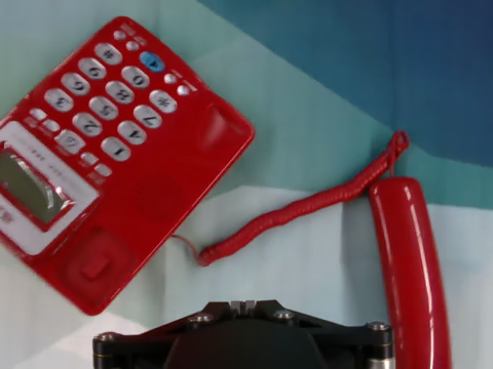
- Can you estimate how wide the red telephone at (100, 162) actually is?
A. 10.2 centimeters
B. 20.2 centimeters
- B.
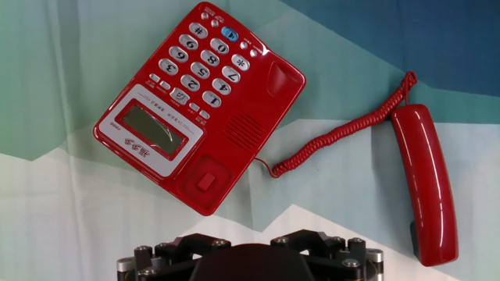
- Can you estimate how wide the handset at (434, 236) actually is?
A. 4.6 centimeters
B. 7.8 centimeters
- A.
